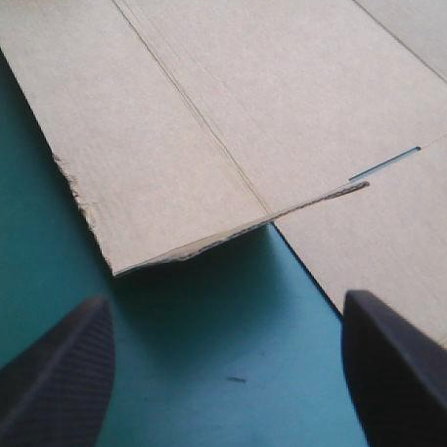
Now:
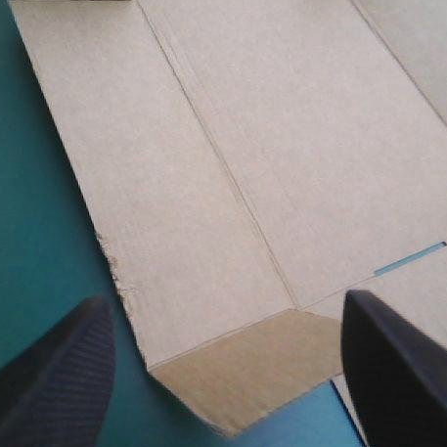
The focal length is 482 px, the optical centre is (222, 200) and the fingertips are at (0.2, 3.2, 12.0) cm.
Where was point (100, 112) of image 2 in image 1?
[54, 55]
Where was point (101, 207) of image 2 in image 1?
[58, 133]
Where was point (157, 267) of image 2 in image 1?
[120, 184]
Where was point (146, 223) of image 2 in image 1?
[106, 146]
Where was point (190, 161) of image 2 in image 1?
[150, 95]
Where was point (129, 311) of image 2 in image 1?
[92, 223]
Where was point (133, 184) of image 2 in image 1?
[91, 113]
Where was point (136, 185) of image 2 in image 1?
[94, 114]
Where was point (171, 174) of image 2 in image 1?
[131, 105]
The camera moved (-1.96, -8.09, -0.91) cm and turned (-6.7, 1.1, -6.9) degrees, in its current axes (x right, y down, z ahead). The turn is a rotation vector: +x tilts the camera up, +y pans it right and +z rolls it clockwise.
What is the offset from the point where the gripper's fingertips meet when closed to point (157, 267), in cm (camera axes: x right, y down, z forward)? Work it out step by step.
In image 1: (120, 184)
Lens distortion: small
Without the rotation = (120, 184) rotated by (6.7, -1.1, 6.9) degrees = (115, 114)
Parallax in y = 114 - 267 = -153 px
Pixels from centre = 114 - 200 = -86 px
Depth = (focal length * move down - pixels from centre * move ahead) / parallax = (482 * (-8.09) - (-86) * (-0.91)) / (-153) = (-3899.38 - 78.26) / (-153) = -3977.64 / (-153) = 26.0 cm
Right of the camera = (x - centre x) * depth / focal length = (157 - 222) * 26.0 / 482 = -3.5 cm
Down from the camera = (y - centre y) * depth / focal length = (267 - 200) * 26.0 / 482 = 3.6 cm
From the fingertips = (right, down, depth) - fingertips = (-3.5, 3.6, 26.0) - (0.2, 3.2, 12.0) = (-3.7, 0.4, 14.0) cm
Would the fingertips close on that exact spot? no
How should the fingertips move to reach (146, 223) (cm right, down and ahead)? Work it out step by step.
In image 1: (106, 146)
Lens distortion: small
Without the rotation = (106, 146) rotated by (6.7, -1.1, 6.9) degrees = (104, 73)
Parallax in y = 73 - 223 = -150 px
Pixels from centre = 73 - 200 = -127 px
Depth = (focal length * move down - pixels from centre * move ahead) / parallax = (482 * (-8.09) - (-127) * (-0.91)) / (-150) = (-3899.38 - 115.57) / (-150) = -4014.95 / (-150) = 26.8 cm
Right of the camera = (x - centre x) * depth / focal length = (146 - 222) * 26.8 / 482 = -4.2 cm
Down from the camera = (y - centre y) * depth / focal length = (223 - 200) * 26.8 / 482 = 1.3 cm
From the fingertips = (right, down, depth) - fingertips = (-4.2, 1.3, 26.8) - (0.2, 3.2, 12.0) = (-4.4, -1.9, 14.8) cm
Would the fingertips close on that exact spot? no
